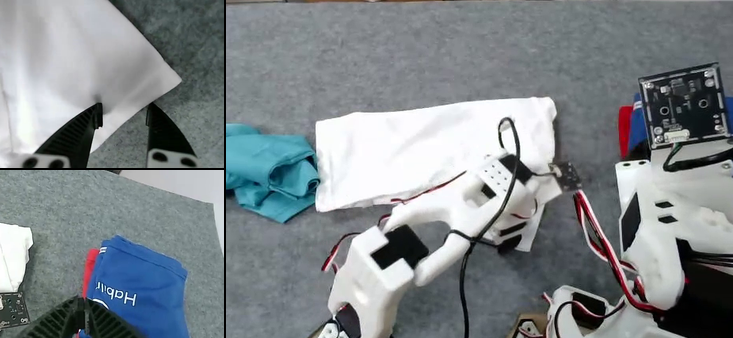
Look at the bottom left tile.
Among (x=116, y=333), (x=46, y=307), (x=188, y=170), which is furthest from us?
(x=188, y=170)

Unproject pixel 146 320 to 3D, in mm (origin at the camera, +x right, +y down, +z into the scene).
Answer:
(55, 104, 372)

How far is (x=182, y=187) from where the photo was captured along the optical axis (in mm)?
855

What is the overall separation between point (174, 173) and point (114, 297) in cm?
68.3

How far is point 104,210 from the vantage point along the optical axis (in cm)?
51.7

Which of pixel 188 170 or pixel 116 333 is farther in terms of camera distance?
pixel 188 170

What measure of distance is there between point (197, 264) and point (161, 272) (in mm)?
189

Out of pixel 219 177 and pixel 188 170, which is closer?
pixel 219 177

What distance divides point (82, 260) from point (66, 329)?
0.329 metres

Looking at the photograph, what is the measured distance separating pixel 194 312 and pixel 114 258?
225 millimetres

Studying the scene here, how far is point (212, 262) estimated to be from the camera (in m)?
0.596

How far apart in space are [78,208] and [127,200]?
135mm

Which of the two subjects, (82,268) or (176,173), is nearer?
(82,268)

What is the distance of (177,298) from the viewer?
0.408 metres

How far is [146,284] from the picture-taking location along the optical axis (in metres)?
0.401

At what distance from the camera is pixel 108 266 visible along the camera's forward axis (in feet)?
1.294

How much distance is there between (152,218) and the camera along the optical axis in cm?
57.6

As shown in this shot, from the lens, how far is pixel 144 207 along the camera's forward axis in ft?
1.907

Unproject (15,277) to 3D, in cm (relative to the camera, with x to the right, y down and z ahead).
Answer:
(-15.0, 3.6, 36.0)

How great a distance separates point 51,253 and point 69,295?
8.0cm

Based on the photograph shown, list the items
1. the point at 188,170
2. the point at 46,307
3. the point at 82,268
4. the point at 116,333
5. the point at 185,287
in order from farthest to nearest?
the point at 188,170 > the point at 185,287 > the point at 82,268 > the point at 46,307 > the point at 116,333

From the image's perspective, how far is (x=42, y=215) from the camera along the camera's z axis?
44.1 cm

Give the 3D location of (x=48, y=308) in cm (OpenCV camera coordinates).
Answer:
(-9.9, 8.6, 36.4)
